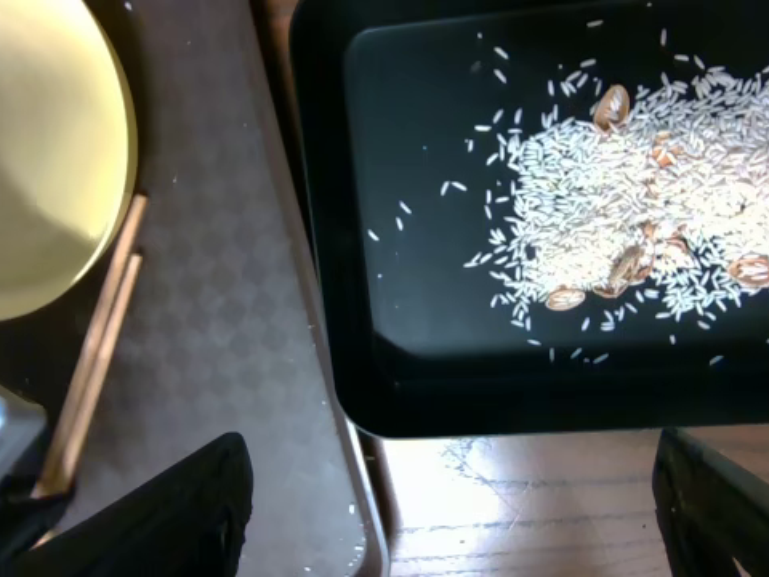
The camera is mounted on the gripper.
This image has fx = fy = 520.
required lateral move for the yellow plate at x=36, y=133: left
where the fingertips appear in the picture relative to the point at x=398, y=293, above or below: below
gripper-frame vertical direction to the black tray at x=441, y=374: down
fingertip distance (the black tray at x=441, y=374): 16 centimetres
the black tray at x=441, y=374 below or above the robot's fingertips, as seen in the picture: above
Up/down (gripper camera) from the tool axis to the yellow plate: up
